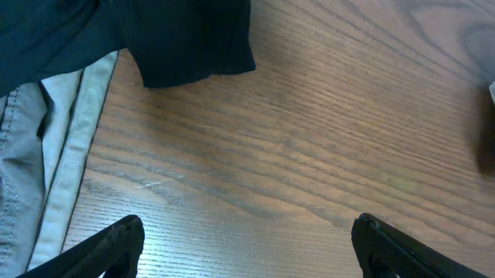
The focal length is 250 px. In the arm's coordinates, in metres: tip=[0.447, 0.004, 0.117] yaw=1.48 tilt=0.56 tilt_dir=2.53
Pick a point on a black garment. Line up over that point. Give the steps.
Black garment: pixel (182, 35)
Spot straight below the gripper: (203, 181)
Offset right in the picture ≈ -0.021 m
Offset up in the picture ≈ 0.111 m
Picture right, in the arm's axes = (cos(yaw), sin(yaw)) = (cos(1.48), sin(1.48)) = (0.091, 0.996)
Picture up, in the arm's axes = (-sin(yaw), cos(yaw)) = (-0.996, 0.091)
Move = offset right × picture right + offset up × picture up = -0.021 × (0.091, 0.996) + 0.111 × (-0.996, 0.091) = (-0.112, -0.011) m
New position = tip + move = (0.447, 0.004) + (-0.112, -0.011) = (0.335, -0.007) m
Length of the move = √((-0.112)² + (-0.011)²) = 0.113 m
Lined up before moving (within 0.02 m)? 0.113 ≥ 0.02, so no
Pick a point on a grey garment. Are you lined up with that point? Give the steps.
Grey garment: pixel (50, 114)
Spot straight below the gripper: (203, 181)
Offset right in the picture ≈ -0.106 m
Offset up in the picture ≈ 0.051 m
Picture right, in the arm's axes = (cos(yaw), sin(yaw)) = (cos(1.48), sin(1.48)) = (0.091, 0.996)
Picture up, in the arm's axes = (-sin(yaw), cos(yaw)) = (-0.996, 0.091)
Move = offset right × picture right + offset up × picture up = -0.106 × (0.091, 0.996) + 0.051 × (-0.996, 0.091) = (-0.060, -0.101) m
New position = tip + move = (0.447, 0.004) + (-0.060, -0.101) = (0.387, -0.097) m
Length of the move = √((-0.060)² + (-0.101)²) = 0.117 m
Lined up (within 0.02 m)? 0.117 ≥ 0.02, so no
